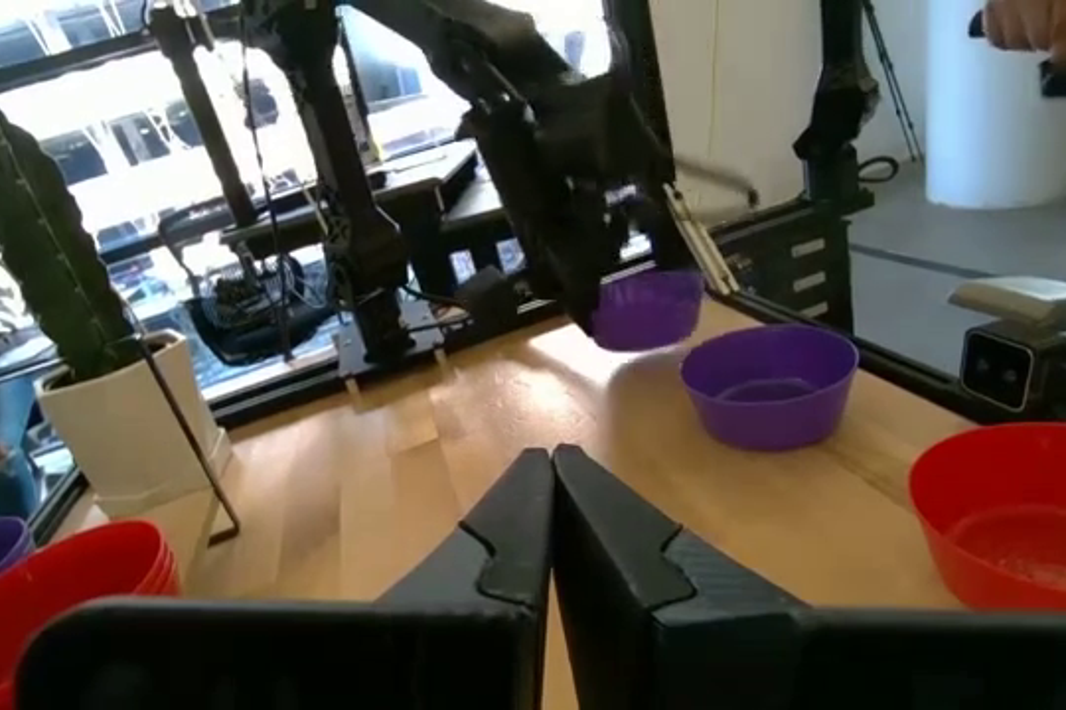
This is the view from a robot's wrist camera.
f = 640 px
(1) For the red bowl @ (1013, 484) and the purple mini bowl @ (768, 375), which is farther from the camera?
Solution: The purple mini bowl.
(2) I'm curious how wide the purple mini bowl @ (768, 375) is. [mm]
Solution: 114 mm.
